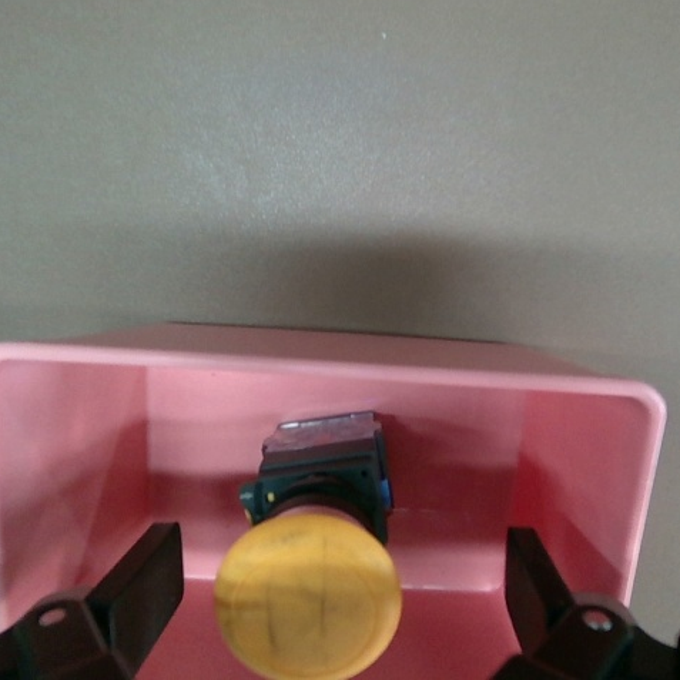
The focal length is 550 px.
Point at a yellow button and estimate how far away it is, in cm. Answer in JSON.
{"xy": [307, 588], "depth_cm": 10.7}
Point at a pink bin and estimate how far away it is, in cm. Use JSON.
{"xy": [107, 434], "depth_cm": 15.6}
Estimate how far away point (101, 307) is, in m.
0.175
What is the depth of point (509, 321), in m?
0.181
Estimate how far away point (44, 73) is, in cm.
16.1
